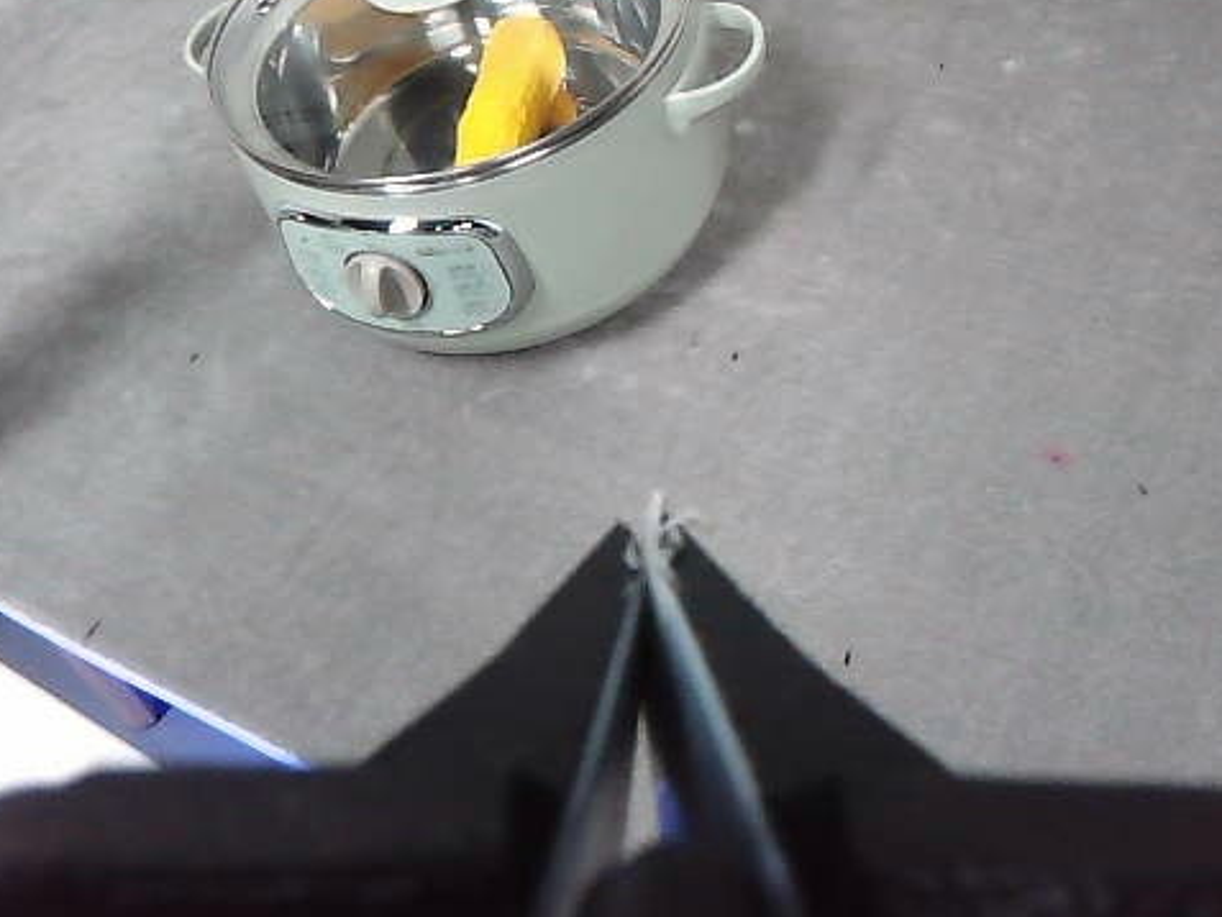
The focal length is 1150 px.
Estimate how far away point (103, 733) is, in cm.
50.8
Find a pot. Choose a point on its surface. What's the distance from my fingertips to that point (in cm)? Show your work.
Where the fingertips would meet: at (667, 604), depth ≈ 12.3 cm
Pot: at (339, 67), depth ≈ 62.3 cm
Ahead = object depth − fingertip depth = 62.3 − 12.3 = 50.0 cm
Right of the fingertips ≈ -17.3 cm
Down from the fingertips ≈ -16.9 cm
Total distance = √(ahead² + right² + down²) = √(50.0² + (-17.3)² + (-16.9)²) = 55.5 cm
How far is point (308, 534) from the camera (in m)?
0.548
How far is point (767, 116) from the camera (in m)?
0.673
